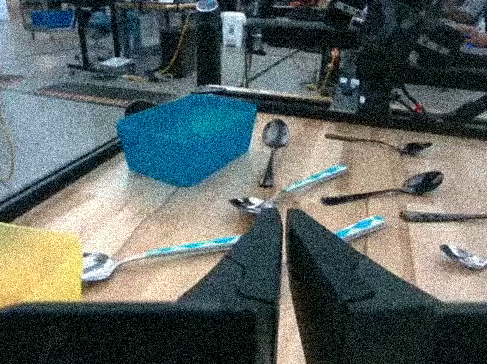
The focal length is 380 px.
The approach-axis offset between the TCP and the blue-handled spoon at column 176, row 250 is 8 inches.
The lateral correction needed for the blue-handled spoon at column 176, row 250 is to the left.
